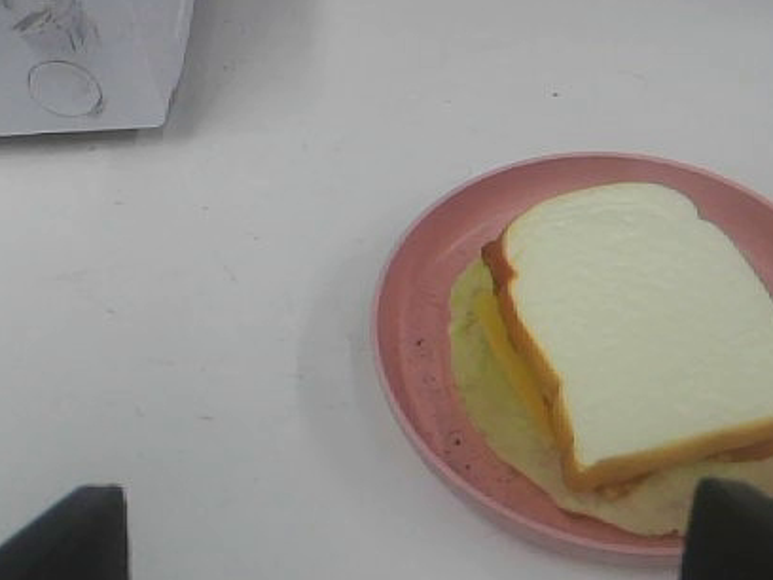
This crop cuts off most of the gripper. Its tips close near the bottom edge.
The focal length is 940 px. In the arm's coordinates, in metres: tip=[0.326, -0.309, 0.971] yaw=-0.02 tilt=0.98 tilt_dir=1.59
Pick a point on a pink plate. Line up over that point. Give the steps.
Pink plate: pixel (425, 292)
Where the gripper would land: below the picture
Offset right in the picture ≈ 0.004 m
Offset up in the picture ≈ 0.217 m
Picture right, in the arm's axes = (cos(yaw), sin(yaw)) = (cos(-0.02), sin(-0.02)) = (1.000, -0.020)
Picture up, in the arm's axes = (-sin(yaw), cos(yaw)) = (0.020, 1.000)
Move = offset right * picture right + offset up * picture up = 0.004 * (1.000, -0.020) + 0.217 * (0.020, 1.000) = (0.008, 0.217) m
Goal = tip + move = (0.326, -0.309) + (0.008, 0.217) = (0.334, -0.092) m
Distance to move = sqrt(0.008^2 + 0.217^2) = 0.217 m
Already lined up (within 0.02 m)? 0.217 >= 0.02, so no
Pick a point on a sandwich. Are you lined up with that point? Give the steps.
Sandwich: pixel (662, 332)
Where the gripper would land: below the picture
Offset right in the picture ≈ 0.097 m
Offset up in the picture ≈ 0.163 m
Picture right, in the arm's axes = (cos(yaw), sin(yaw)) = (cos(-0.02), sin(-0.02)) = (1.000, -0.020)
Picture up, in the arm's axes = (-sin(yaw), cos(yaw)) = (0.020, 1.000)
Move = offset right * picture right + offset up * picture up = 0.097 * (1.000, -0.020) + 0.163 * (0.020, 1.000) = (0.100, 0.161) m
Goal = tip + move = (0.326, -0.309) + (0.100, 0.161) = (0.426, -0.148) m
Distance to move = sqrt(0.100^2 + 0.161^2) = 0.190 m
Lined up (within 0.02 m)? 0.190 >= 0.02, so no
